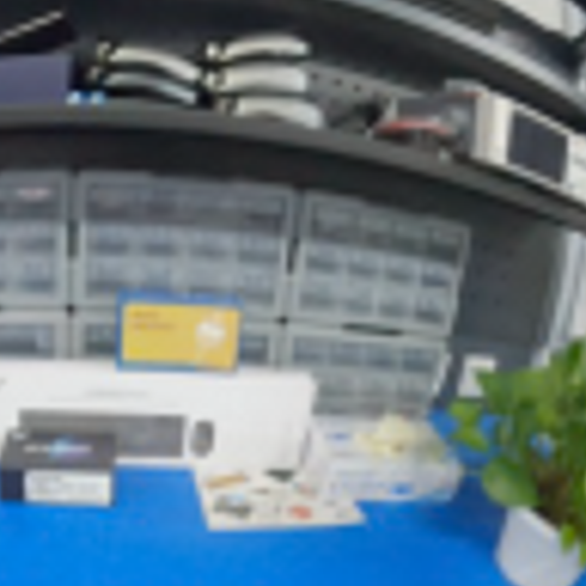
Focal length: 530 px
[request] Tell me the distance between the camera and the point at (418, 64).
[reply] 0.893 meters.
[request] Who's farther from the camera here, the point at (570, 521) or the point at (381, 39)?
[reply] The point at (381, 39).
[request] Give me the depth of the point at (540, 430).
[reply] 0.600 meters.
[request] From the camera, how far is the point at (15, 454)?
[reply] 0.562 meters.
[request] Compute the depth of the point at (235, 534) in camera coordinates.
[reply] 0.586 meters.
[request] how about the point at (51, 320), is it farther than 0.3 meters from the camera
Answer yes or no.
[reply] Yes.
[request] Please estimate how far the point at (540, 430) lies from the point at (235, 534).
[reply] 0.404 meters.
